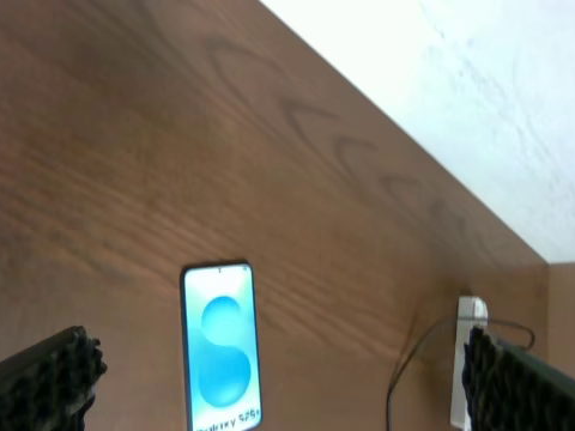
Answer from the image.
claw tip to the phone at pixel (219, 339) distance (inches)	11
